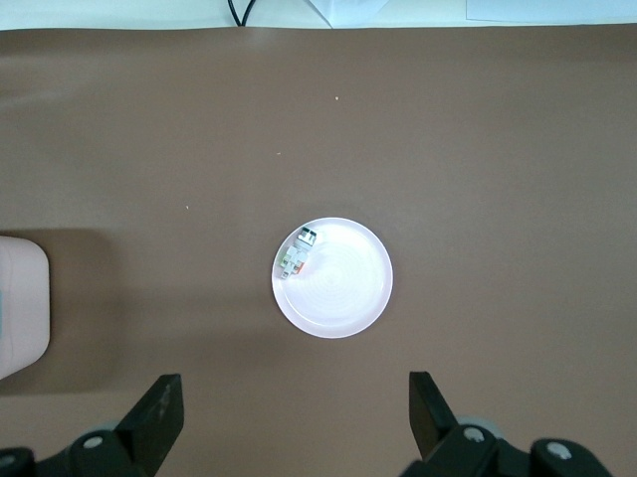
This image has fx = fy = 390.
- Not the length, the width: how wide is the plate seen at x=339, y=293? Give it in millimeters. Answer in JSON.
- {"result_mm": 185}
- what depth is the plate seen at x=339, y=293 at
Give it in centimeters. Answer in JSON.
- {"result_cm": 59.9}
